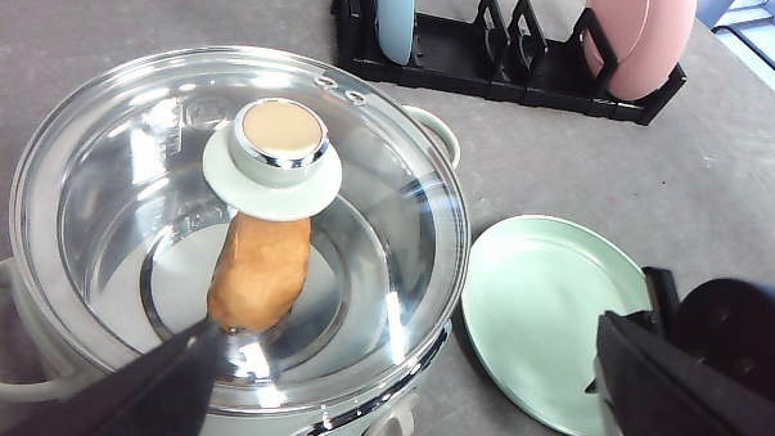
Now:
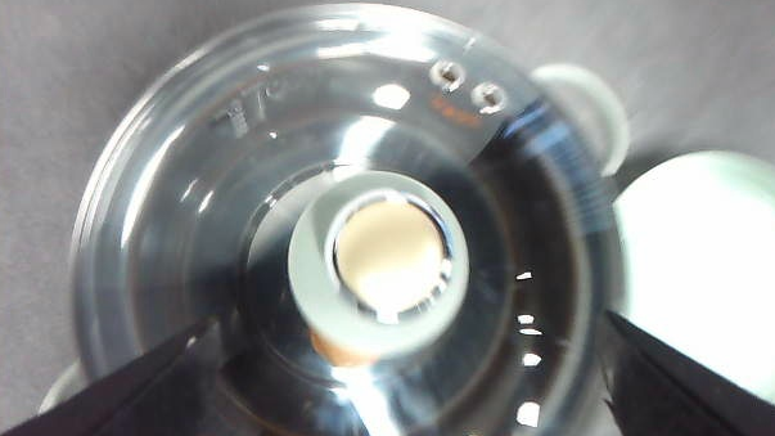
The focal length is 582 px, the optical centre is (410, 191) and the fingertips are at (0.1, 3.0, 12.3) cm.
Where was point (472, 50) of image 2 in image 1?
[341, 71]
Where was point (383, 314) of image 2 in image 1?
[280, 159]
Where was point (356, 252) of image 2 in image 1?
[257, 126]
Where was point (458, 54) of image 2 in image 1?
[331, 72]
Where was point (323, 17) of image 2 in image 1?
[233, 47]
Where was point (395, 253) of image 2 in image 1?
[286, 128]
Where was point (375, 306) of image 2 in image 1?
[274, 154]
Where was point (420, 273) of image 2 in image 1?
[306, 140]
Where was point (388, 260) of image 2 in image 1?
[282, 131]
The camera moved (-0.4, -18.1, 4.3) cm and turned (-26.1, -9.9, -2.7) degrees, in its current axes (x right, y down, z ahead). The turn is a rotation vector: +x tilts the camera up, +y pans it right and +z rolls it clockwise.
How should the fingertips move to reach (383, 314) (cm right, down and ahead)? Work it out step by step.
Match in image 1: (280, 159)
Lens distortion: small
Corrected for the turn = (280, 159) rotated by (26.1, 9.9, 2.7) degrees = (382, -136)
Shift in y = -136 - 314 = -450 px
Pixels from centre = -136 - 191 = -327 px
Depth = (focal length · move down - pixels from centre · move ahead) / shift = (582 · (-18.1) - (-327) · 4.3) / (-450) = (-10534.2 - (-1406.1)) / (-450) = -9128.1 / (-450) = 20.3 cm
Right of the camera = (x - centre x) · depth / focal length = (383 - 410) · 20.3 / 582 = -0.9 cm
Down from the camera = (y - centre y) · depth / focal length = (314 - 191) · 20.3 / 582 = 4.3 cm
Offset = (right, down, depth) - fingertips = (-0.9, 4.3, 20.3) - (0.1, 3.0, 12.3) = (-1.0, 1.3, 8.0) cm
Would the fingertips close on that exact spot? no
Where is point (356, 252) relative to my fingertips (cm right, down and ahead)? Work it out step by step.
Match in image 1: (257, 126)
Lens distortion: small
Corrected for the turn = (257, 126) rotated by (26.1, 9.9, 2.7) degrees = (356, -179)
Shift in y = -179 - 252 = -431 px
Pixels from centre = -179 - 191 = -370 px
Depth = (focal length · move down - pixels from centre · move ahead) / shift = (582 · (-18.1) - (-370) · 4.3) / (-431) = (-10534.2 - (-1591)) / (-431) = -8943.2 / (-431) = 20.7 cm
Right of the camera = (x - centre x) · depth / focal length = (356 - 410) · 20.7 / 582 = -1.9 cm
Down from the camera = (y - centre y) · depth / focal length = (252 - 191) · 20.7 / 582 = 2.2 cm
Offset = (right, down, depth) - fingertips = (-1.9, 2.2, 20.7) - (0.1, 3.0, 12.3) = (-2.0, -0.8, 8.4) cm
Would the fingertips close on that exact spot? no
